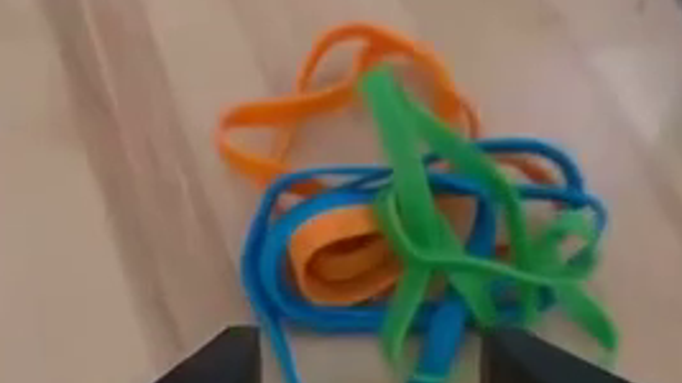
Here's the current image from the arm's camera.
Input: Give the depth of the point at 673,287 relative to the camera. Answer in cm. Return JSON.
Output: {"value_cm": 20.0}
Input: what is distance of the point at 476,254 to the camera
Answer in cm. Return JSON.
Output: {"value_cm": 17.0}
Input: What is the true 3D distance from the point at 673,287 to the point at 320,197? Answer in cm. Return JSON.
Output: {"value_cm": 9.1}
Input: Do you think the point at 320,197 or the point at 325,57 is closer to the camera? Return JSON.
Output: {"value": "point at 320,197"}
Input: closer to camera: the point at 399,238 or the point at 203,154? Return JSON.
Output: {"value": "point at 399,238"}
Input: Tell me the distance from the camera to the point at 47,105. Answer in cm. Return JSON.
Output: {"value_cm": 18.5}
